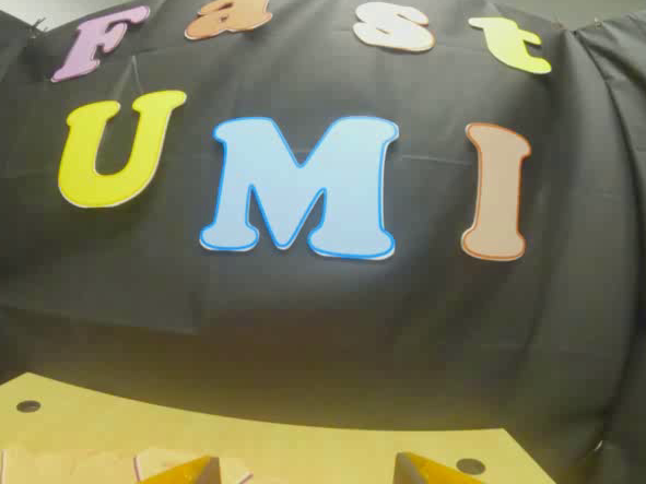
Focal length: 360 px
The camera is separated from point (226, 52) by 0.665 m.
Looking through the camera, point (407, 405) is about 0.584 m away.
A string stretched from point (445, 208) to point (81, 453) would measure 0.736 m.
The camera's distance to point (81, 453) comes out to 0.306 m.
From point (236, 307) to point (226, 52) it is 0.636 m.
The range from the camera to point (97, 286) is 0.614 m.
From where the picture was taken, point (445, 208) is about 0.605 m away.
